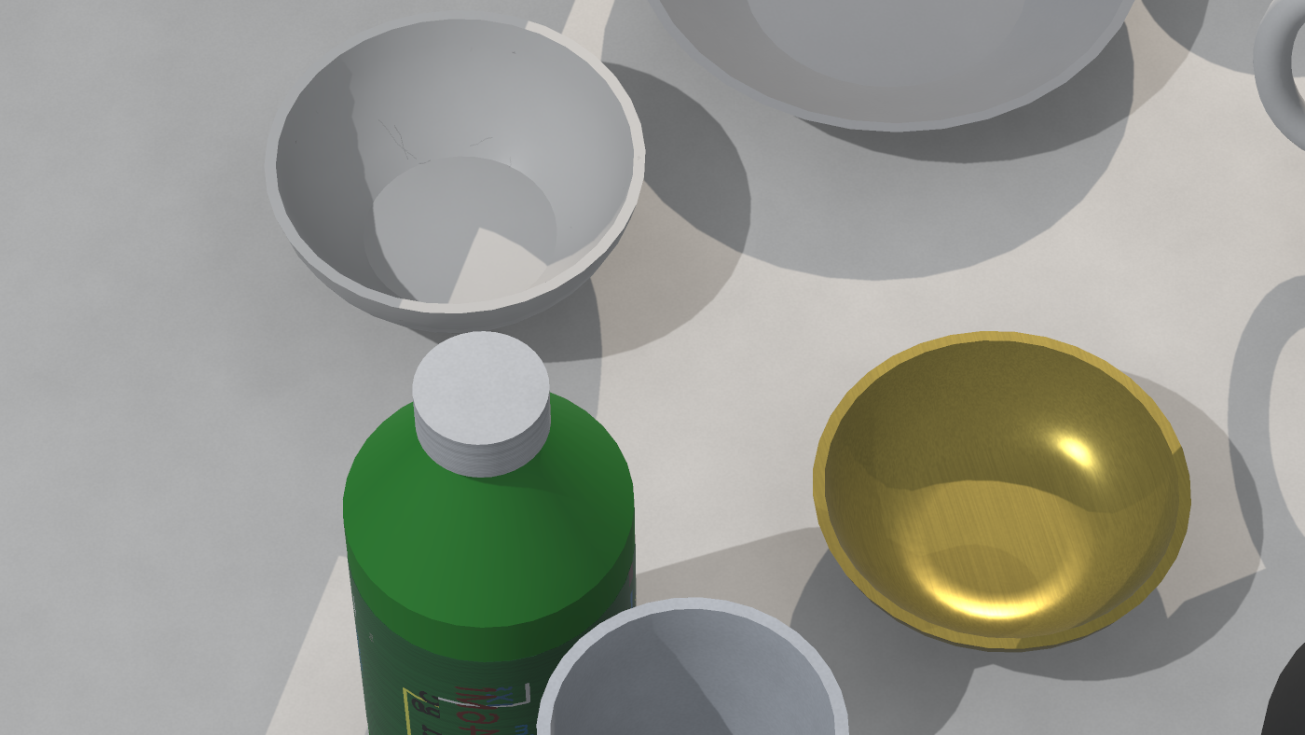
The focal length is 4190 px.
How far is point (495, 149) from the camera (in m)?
1.137
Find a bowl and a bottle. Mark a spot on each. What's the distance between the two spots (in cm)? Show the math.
Bowl: at (1001, 491), depth ≈ 107.6 cm
Bottle: at (482, 542), depth ≈ 92.7 cm
Offset across the image ≈ 12.7 cm
Depth offset = 107.6 − 92.7 = 14.9 cm
Distance = √(offset across the image² + depth offset²) = √(12.7² + 14.9²) = 19.6 cm
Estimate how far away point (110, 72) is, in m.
1.160
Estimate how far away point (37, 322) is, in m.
1.112
